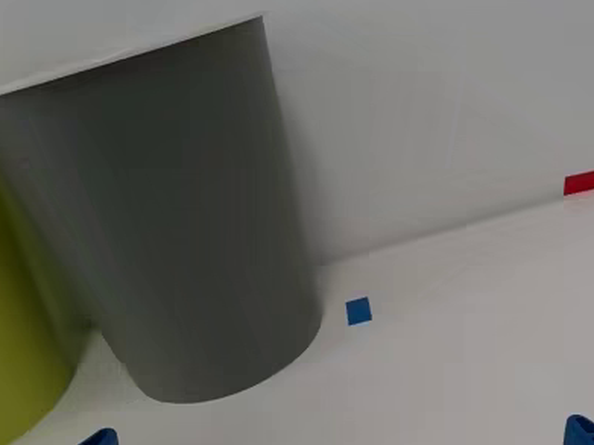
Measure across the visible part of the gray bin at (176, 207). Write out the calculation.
Actual size: about 15.6 cm
Edge pixels: (59, 261), (292, 191)
Size in pixels = sqrt((292 - 59)^2 + (261 - 191)^2) = 243 px
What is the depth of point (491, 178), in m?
0.55
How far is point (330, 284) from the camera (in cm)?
52.8
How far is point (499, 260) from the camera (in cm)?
49.0
